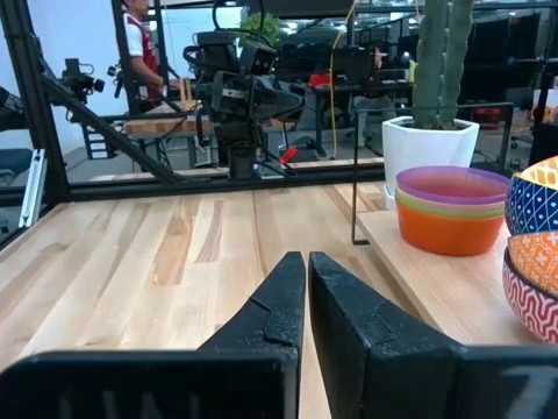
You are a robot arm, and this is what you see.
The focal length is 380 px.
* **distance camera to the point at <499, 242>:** 16.3 inches.
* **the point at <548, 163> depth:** 11.3 inches.
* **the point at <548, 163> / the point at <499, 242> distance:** 5.9 inches.
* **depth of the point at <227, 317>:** 15.0 inches.
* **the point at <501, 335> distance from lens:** 11.0 inches.
